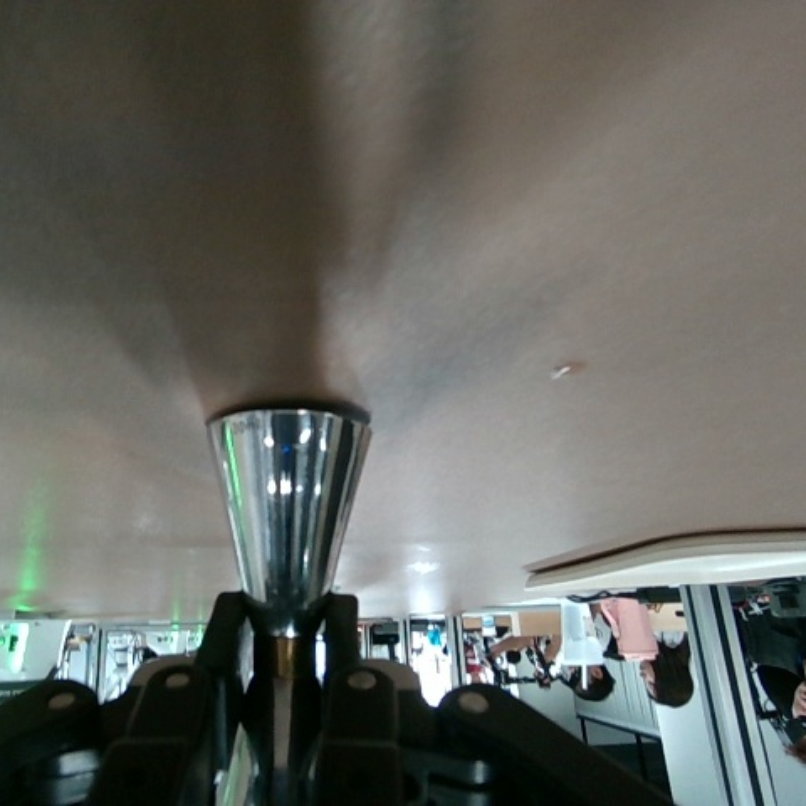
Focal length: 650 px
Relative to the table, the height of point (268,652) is 54 mm.
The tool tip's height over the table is 55 mm.
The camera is 51 mm above the table.
